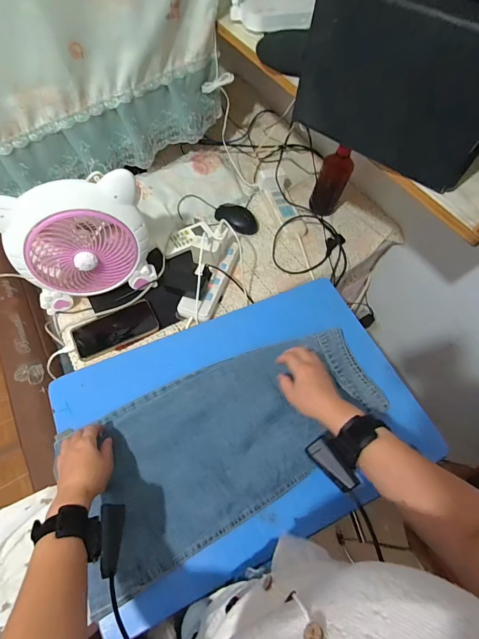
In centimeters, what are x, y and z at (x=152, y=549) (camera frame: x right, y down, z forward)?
(-12.4, 32.7, 48.5)

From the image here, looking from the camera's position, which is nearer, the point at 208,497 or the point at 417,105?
the point at 417,105

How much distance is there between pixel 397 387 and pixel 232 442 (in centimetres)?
31.7

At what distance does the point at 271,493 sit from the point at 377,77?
57.9 centimetres

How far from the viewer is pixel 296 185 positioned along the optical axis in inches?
37.15

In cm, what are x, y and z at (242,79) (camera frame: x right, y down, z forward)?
(0.6, -80.1, 113.6)

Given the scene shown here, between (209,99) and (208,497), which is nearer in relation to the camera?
(208,497)

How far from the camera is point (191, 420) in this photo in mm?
567

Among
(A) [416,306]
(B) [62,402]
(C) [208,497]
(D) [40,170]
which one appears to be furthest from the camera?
(A) [416,306]

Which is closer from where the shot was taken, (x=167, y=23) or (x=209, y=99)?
(x=167, y=23)

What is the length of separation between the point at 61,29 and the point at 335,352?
71.9 centimetres

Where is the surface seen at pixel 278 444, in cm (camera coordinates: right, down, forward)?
(6.0, 19.8, 55.0)

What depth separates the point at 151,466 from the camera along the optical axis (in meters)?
0.54

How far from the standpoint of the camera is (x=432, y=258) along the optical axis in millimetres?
817

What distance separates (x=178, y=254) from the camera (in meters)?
0.74

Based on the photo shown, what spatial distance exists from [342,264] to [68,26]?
0.69m

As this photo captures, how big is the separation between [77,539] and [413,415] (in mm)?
540

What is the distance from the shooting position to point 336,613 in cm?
21.5

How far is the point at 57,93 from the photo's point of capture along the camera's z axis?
0.60 meters

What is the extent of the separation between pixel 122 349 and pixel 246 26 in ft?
2.19

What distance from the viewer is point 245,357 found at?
0.62 meters

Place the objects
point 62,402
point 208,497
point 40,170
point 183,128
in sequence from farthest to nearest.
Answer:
point 183,128, point 40,170, point 62,402, point 208,497

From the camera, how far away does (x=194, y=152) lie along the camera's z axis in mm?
888
